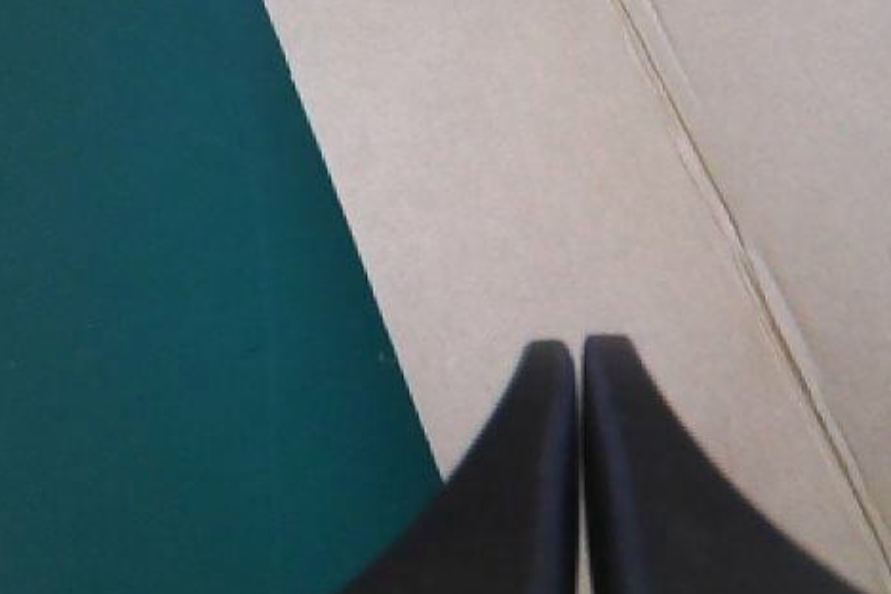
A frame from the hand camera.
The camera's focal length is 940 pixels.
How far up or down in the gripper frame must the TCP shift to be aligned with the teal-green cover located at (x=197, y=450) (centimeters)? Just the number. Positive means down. 13.0
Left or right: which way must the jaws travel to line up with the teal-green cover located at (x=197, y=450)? left
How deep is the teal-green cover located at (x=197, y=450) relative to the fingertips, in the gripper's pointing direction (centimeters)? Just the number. 16.1
